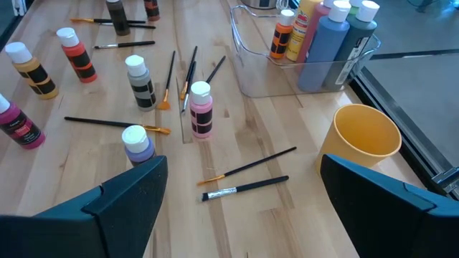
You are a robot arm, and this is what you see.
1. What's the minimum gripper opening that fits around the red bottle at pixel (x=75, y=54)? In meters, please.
Somewhere near 0.035 m.
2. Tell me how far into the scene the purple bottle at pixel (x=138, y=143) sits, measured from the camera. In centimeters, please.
Somewhere near 26.2 cm.
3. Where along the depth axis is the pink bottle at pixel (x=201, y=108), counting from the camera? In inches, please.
Somewhere near 13.1 in.
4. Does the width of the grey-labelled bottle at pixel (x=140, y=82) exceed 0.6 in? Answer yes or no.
Yes.
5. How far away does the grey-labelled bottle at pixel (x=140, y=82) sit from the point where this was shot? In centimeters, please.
It's 36.6 cm away.
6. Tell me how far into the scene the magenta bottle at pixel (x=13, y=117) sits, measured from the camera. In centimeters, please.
It's about 31.2 cm away.
